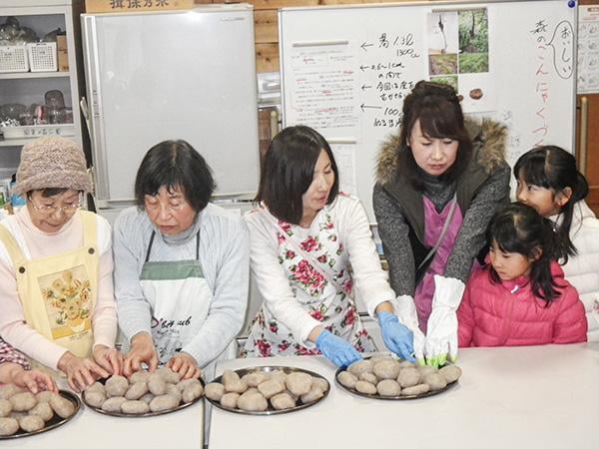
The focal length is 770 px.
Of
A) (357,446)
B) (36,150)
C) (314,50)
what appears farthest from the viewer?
(314,50)

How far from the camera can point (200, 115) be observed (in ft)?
10.3

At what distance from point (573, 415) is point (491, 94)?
7.13ft

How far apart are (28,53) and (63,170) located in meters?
1.83

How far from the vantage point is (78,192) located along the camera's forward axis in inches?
67.8

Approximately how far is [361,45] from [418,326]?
1649 millimetres

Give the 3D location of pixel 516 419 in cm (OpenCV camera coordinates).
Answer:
(39, 35, 140)

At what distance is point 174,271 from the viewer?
5.90 feet

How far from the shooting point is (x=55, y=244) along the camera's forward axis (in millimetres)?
1775

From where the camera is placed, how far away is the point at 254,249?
1.89 meters

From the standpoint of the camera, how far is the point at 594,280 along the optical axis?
2070 mm

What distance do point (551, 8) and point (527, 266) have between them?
183 cm

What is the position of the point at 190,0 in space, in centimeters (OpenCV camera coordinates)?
(-44, -91, 314)

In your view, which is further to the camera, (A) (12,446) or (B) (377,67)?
(B) (377,67)

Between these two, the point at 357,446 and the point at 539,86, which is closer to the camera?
the point at 357,446

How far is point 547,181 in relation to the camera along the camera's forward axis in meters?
2.05

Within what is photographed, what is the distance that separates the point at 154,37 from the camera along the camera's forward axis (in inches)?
122

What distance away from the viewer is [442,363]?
167 cm

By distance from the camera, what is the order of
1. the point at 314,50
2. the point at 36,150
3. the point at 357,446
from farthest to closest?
the point at 314,50 > the point at 36,150 > the point at 357,446

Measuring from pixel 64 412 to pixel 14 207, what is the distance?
1802mm

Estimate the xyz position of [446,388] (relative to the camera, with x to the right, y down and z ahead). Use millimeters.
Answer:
(293, 327, 1536)

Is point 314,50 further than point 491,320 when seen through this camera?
Yes

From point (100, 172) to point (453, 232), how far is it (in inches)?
67.7
